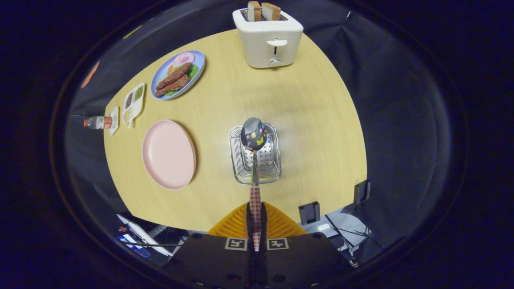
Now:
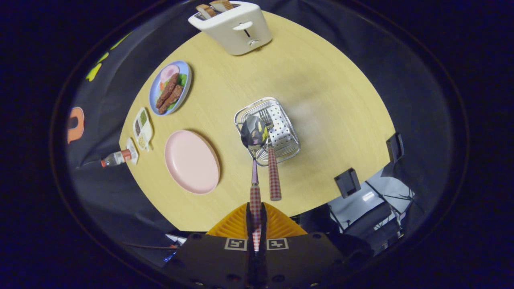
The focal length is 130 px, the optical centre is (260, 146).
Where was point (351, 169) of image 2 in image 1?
[316, 202]
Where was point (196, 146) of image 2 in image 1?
[178, 141]
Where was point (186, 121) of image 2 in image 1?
[179, 113]
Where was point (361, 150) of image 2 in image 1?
[330, 186]
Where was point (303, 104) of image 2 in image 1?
[292, 132]
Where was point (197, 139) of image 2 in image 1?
[182, 134]
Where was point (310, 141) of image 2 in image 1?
[286, 167]
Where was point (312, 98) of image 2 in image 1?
[303, 129]
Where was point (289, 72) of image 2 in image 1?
[293, 99]
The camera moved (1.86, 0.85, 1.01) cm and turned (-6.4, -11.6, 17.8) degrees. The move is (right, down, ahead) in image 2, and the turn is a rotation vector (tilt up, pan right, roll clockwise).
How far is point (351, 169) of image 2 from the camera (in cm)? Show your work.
In image 1: (316, 202)
Lens distortion: too large to triangulate
Estimated depth ≈ 25.0 cm
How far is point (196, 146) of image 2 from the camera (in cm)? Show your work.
In image 1: (178, 141)
Lens distortion: too large to triangulate
Estimated depth ≈ 32.3 cm
